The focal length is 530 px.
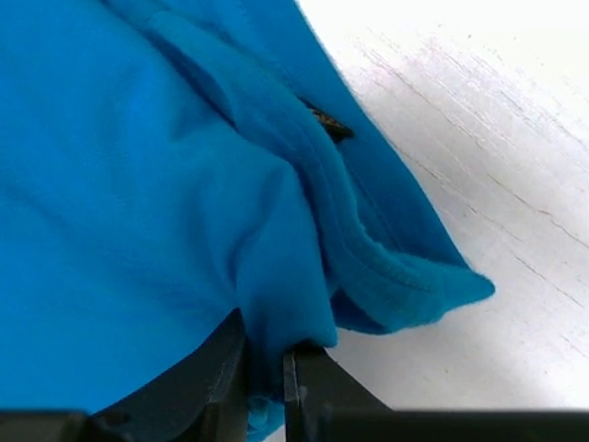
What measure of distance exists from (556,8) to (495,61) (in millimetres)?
17

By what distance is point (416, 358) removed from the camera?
16.9cm

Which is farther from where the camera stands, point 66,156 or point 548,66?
point 66,156

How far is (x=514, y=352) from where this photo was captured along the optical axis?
16.0 centimetres

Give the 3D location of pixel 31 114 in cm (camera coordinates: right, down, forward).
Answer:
(-7.7, -3.1, 15.5)

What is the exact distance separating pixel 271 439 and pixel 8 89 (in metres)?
0.148

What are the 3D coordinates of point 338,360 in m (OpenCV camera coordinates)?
(0.015, 0.048, 0.176)

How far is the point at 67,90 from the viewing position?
0.490 feet

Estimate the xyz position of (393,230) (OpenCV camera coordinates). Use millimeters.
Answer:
(28, 3, 147)

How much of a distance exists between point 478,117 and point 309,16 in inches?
2.06

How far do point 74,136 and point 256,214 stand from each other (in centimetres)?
6.0

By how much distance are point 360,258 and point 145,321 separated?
0.075m

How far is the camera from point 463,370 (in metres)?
0.166

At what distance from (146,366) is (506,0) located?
0.149 metres

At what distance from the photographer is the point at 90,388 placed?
7.13 inches

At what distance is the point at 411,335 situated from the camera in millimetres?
167

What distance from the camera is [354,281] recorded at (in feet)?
0.474

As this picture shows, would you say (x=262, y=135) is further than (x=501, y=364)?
No

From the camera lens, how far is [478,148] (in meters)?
0.145

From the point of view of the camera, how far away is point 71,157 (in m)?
0.154
